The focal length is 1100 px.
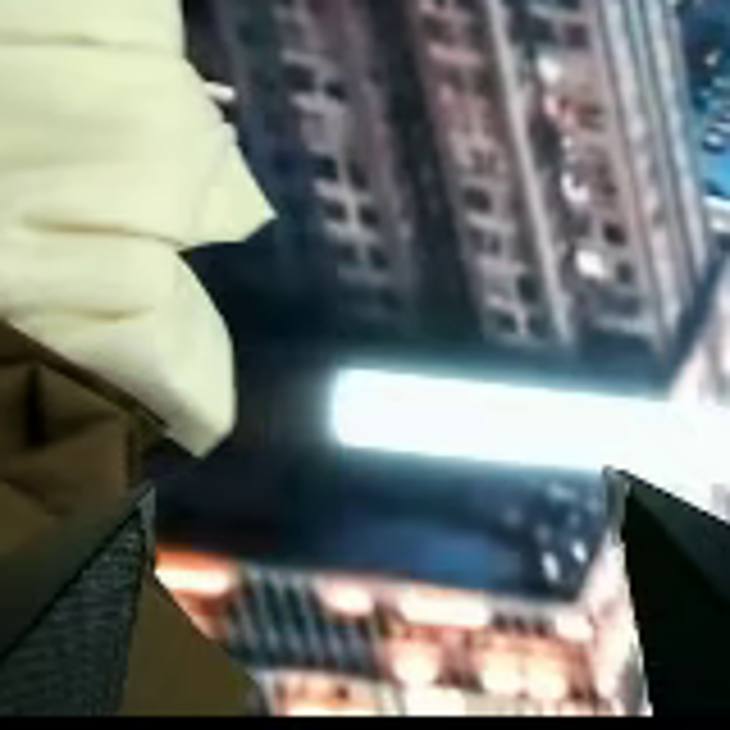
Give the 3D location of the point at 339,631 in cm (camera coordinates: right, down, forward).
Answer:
(-0.9, 9.8, 40.3)

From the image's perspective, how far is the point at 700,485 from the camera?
447 mm

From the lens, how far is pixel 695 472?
448 mm

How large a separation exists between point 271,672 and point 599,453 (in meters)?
0.155

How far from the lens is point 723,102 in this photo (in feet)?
1.595

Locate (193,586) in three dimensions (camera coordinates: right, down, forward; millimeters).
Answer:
(-61, 79, 394)

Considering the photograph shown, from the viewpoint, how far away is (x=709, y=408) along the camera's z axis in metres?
0.455

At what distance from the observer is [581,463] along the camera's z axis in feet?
1.433

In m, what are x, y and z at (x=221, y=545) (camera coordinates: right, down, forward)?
(-0.052, 0.065, 0.399)

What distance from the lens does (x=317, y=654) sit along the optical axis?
1.309ft

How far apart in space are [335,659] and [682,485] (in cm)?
15.7

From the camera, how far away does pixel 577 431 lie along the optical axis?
439 millimetres

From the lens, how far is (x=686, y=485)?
445 mm

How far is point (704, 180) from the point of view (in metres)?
0.476

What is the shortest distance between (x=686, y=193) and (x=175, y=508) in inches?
10.02
